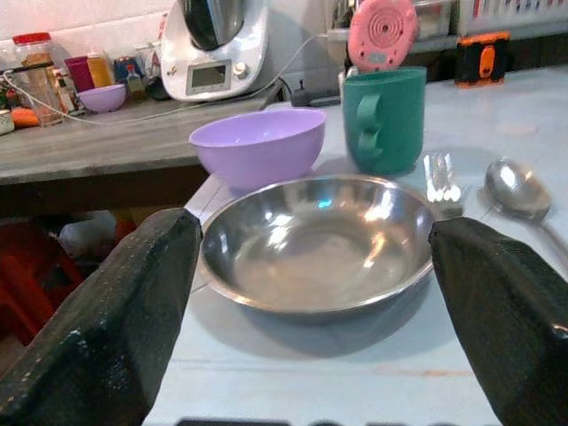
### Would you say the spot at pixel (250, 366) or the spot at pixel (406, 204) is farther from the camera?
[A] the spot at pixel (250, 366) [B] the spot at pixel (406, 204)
B

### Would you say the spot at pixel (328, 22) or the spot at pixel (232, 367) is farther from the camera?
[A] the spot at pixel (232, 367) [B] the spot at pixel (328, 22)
B

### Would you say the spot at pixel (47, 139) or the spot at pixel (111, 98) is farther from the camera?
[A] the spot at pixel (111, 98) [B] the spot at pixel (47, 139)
A

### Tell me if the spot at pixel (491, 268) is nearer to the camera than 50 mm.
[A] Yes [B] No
B

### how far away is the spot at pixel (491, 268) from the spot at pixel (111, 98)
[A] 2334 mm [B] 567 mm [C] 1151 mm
C

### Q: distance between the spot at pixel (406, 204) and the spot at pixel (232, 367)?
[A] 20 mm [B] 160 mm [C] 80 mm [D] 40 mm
B

